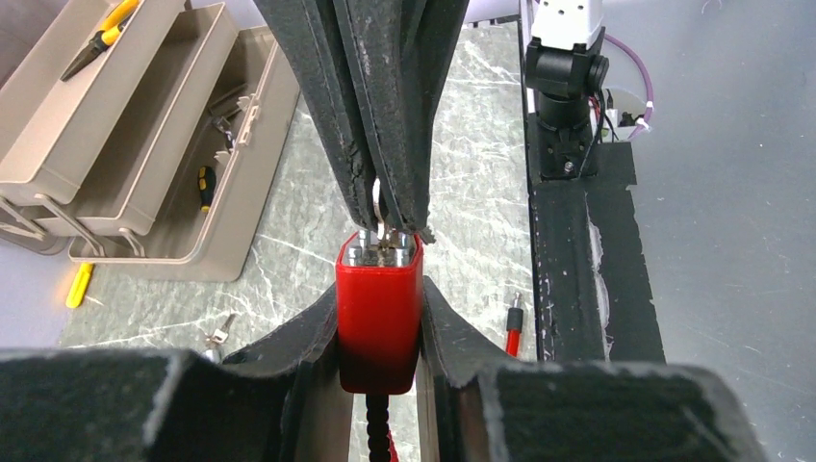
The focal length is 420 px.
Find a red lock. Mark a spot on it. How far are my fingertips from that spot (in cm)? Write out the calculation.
Where the fingertips would meet: at (389, 282), depth ~ 14.9 cm
Red lock: at (378, 286), depth ~ 8.6 cm
Ahead = object depth - fingertip depth = 8.6 - 14.9 = -6.3 cm
Right of the fingertips ~ 0.0 cm
Down from the fingertips ~ -0.7 cm
Straight-line distance = sqrt(ahead**2 + right**2 + down**2) = sqrt((-6.3)**2 + 0.0**2 + (-0.7)**2) = 6.3 cm
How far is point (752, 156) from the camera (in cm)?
48.3
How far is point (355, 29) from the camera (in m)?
0.074
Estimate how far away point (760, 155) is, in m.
0.482
